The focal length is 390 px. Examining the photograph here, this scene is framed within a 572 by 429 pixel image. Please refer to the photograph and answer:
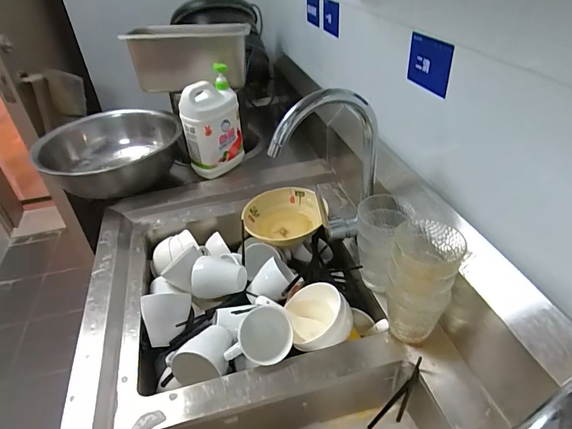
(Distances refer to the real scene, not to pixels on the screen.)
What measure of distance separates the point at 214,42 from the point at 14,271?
6.058ft

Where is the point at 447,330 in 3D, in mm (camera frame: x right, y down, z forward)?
(259, 187, 618)

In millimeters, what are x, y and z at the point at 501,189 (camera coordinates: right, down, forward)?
(658, -75, 1178)

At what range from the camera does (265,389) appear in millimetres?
550

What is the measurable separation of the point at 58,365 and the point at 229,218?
1211mm

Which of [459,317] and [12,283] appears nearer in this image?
[459,317]

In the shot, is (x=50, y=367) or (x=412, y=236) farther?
(x=50, y=367)

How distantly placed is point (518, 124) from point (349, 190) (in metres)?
0.54

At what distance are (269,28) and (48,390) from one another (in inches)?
64.15

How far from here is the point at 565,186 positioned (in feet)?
3.49

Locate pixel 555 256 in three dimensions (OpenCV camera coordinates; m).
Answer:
(0.750, 0.118, 1.072)

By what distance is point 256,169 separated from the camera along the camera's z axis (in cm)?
104.2

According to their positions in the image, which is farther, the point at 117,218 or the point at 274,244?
the point at 117,218

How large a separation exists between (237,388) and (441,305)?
1.009 ft

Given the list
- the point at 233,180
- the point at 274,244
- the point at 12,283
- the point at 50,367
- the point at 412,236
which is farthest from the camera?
the point at 12,283

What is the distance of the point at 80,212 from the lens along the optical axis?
143.0 cm

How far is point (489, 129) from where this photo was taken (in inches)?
45.07

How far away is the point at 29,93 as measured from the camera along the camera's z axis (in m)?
1.15

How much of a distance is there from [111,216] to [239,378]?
0.51m

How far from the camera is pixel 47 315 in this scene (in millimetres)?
1718

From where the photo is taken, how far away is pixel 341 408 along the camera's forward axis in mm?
622

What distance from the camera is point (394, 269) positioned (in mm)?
546

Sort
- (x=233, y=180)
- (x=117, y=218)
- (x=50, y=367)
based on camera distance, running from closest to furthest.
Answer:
(x=117, y=218), (x=233, y=180), (x=50, y=367)
